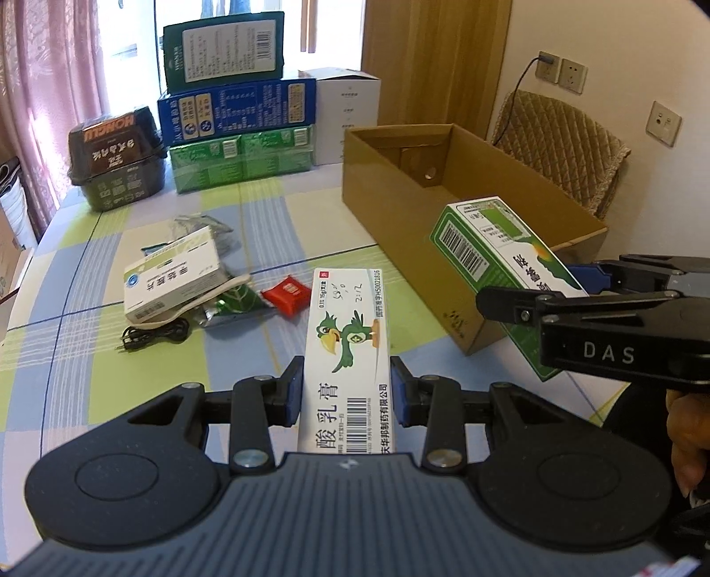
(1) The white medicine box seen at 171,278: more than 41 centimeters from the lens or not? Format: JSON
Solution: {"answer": false}
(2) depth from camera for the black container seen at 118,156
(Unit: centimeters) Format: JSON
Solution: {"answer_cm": 42.7}
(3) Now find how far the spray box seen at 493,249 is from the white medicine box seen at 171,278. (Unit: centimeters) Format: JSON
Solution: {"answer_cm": 28.9}
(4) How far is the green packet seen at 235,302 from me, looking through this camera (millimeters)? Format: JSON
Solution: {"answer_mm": 328}
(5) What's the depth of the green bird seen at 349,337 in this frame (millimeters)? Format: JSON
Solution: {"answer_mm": 145}
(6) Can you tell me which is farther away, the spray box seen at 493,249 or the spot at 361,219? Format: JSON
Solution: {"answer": "spot at 361,219"}
